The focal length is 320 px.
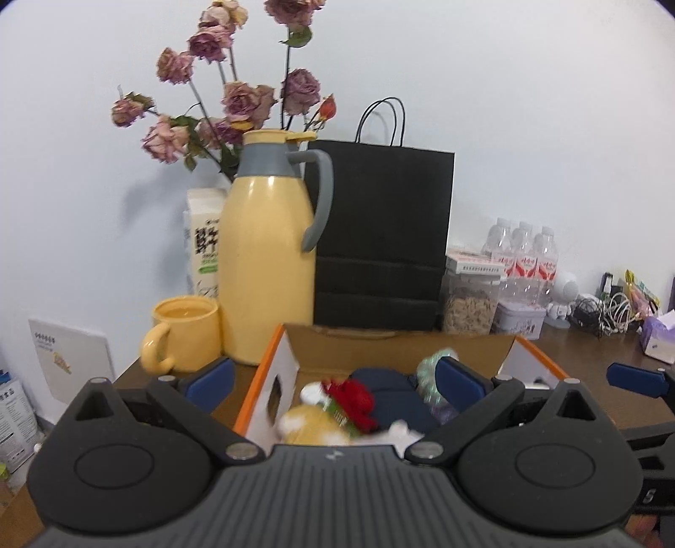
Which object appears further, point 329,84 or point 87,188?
point 87,188

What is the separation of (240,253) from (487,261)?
39.5cm

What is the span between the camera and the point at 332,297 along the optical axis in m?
0.54

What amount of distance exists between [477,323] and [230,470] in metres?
0.56

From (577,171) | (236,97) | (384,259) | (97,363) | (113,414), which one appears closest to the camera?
(113,414)

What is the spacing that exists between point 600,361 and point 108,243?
1.13 metres

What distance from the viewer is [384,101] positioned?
0.55 meters

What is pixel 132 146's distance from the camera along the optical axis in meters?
0.58

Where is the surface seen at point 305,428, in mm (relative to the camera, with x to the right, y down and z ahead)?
(-24, 115, 227)

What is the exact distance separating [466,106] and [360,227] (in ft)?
1.22

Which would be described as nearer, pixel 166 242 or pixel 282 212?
pixel 282 212

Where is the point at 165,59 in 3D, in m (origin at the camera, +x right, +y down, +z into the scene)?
(-0.270, -0.353, 0.351)

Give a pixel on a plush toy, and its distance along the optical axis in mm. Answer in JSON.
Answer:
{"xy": [312, 425], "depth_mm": 230}

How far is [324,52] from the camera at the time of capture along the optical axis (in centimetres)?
52.7

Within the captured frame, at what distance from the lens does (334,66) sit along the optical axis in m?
0.54

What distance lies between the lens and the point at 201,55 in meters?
0.32

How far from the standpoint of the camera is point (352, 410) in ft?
0.81

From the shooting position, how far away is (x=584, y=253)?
0.63 meters
